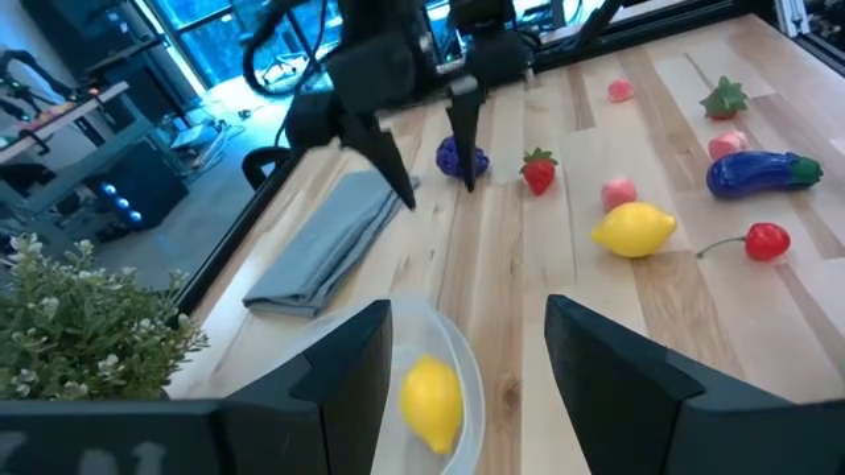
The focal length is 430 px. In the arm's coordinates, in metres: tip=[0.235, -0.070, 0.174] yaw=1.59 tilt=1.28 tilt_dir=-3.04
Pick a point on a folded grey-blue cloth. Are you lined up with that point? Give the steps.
Folded grey-blue cloth: pixel (324, 247)
Going straight down, the gripper lands: below the image
Error right in the image ≈ -0.184 m
Error up in the image ≈ 0.307 m
Image right, in the arm's axes = (cos(yaw), sin(yaw)) = (cos(1.59), sin(1.59)) = (-0.019, 1.000)
Image up, in the arm's axes = (-sin(yaw), cos(yaw)) = (-1.000, -0.019)
Move = error right × image right + error up × image up = -0.184 × (-0.019, 1.000) + 0.307 × (-1.000, -0.019) = (-0.304, -0.190) m
Goal = tip + move = (0.235, -0.070) + (-0.304, -0.190) = (-0.069, -0.260) m
Length of the move = √((-0.304)² + (-0.190)²) = 0.358 m
Lined up (within 0.02 m)? 0.358 ≥ 0.02, so no
